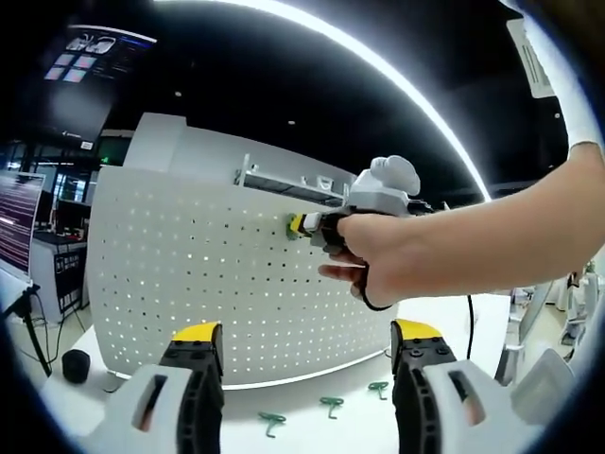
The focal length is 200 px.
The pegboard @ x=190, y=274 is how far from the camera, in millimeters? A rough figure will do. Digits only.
258
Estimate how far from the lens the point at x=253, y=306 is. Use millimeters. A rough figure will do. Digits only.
306
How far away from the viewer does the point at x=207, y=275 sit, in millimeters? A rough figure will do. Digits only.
271
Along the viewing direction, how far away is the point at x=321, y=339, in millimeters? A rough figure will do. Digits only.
372
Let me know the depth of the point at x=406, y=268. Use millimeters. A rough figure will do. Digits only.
128
